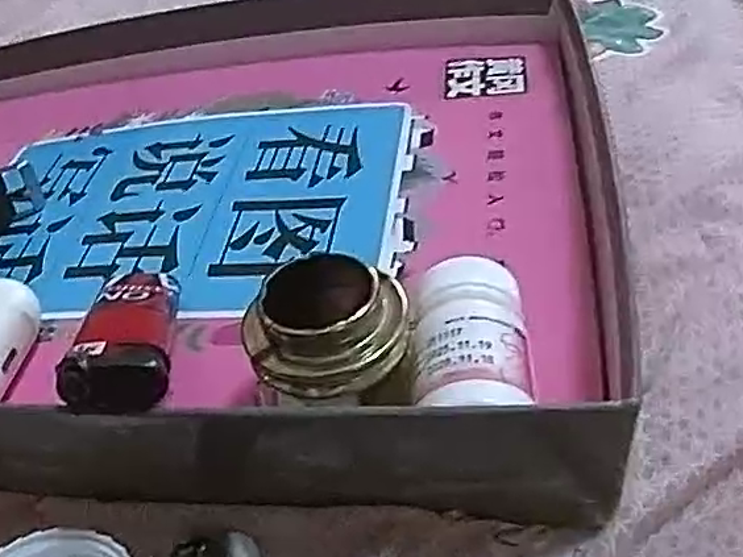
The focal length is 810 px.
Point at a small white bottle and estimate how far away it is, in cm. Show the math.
Position in the image: (467, 302)
Endpoints: (414, 333), (526, 329)
Apparent size = sqrt((526 - 414)^2 + (333 - 329)^2) = 112 px
Real size: about 2.4 cm
Distance from the camera = focal length * real size / apparent size = 810 * 2.4 / 112 = 17.4 cm
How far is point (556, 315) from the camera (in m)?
0.193
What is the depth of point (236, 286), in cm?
23.2
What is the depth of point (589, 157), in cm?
22.1
